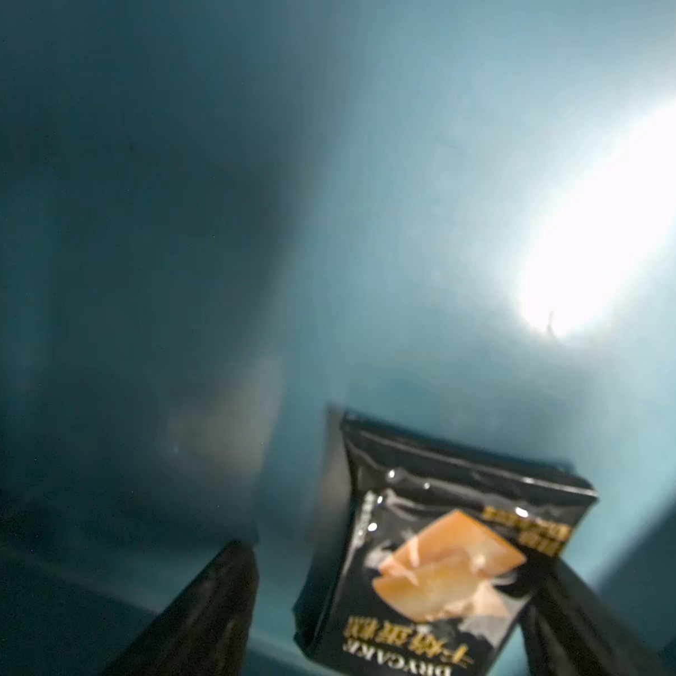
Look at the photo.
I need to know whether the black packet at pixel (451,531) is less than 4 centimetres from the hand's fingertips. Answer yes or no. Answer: Yes.
